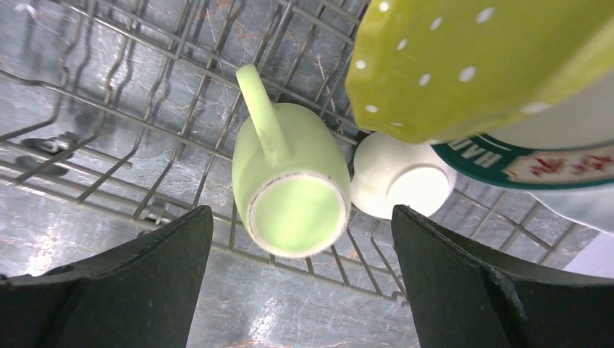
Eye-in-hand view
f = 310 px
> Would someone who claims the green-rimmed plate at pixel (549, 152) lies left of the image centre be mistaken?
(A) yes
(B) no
(A)
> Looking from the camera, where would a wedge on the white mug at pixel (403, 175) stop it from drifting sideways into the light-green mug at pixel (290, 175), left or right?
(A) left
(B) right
(A)
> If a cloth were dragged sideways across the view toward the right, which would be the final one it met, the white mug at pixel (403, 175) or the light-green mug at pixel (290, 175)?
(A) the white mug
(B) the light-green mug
(A)
